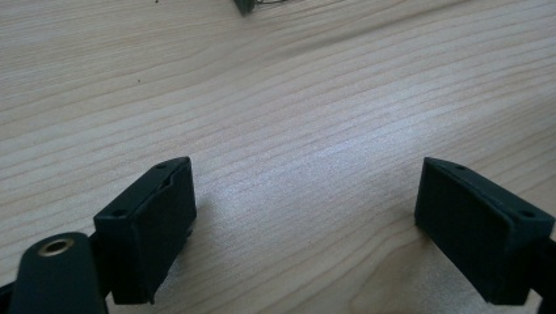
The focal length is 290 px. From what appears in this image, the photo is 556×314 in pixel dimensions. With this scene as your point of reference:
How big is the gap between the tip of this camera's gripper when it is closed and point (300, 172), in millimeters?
2

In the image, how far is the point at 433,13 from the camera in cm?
15.7

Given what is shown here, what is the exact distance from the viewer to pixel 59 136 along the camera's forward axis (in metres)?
0.12

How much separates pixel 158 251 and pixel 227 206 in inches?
1.44

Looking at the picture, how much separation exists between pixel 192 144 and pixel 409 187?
88 millimetres

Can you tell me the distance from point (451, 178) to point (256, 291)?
2.65 inches

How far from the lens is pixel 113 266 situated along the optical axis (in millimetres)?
65

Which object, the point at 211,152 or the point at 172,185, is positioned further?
the point at 211,152

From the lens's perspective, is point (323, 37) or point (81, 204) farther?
point (323, 37)

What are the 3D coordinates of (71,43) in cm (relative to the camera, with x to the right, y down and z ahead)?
(-10.7, -5.9, 14.6)

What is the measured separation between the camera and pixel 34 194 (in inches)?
4.21

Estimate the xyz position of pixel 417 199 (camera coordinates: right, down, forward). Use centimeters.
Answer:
(4.8, 1.5, 9.8)

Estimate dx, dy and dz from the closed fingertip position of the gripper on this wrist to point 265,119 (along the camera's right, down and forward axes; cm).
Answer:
(-1.5, -2.4, 1.0)

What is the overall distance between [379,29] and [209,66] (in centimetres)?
9.2

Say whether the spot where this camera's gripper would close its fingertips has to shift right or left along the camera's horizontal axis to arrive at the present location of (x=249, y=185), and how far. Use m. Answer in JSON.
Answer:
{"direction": "left", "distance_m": 0.020}

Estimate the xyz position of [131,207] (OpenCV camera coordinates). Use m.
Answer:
(-0.034, 0.011, 0.065)

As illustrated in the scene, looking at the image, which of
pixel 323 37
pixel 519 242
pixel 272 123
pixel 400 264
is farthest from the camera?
pixel 323 37

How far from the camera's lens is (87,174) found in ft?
0.36

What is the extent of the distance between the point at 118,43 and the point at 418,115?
0.495 feet

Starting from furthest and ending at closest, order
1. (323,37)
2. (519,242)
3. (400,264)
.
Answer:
1. (323,37)
2. (400,264)
3. (519,242)

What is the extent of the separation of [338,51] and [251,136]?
6.6cm

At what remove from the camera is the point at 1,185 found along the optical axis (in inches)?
4.27

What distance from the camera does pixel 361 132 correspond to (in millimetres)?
121

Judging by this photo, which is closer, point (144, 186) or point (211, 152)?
point (144, 186)

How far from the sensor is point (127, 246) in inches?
2.50

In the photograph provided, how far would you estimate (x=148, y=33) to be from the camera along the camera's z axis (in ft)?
0.49

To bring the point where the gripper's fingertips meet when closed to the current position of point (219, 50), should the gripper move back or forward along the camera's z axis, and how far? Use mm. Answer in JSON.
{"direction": "forward", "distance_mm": 30}
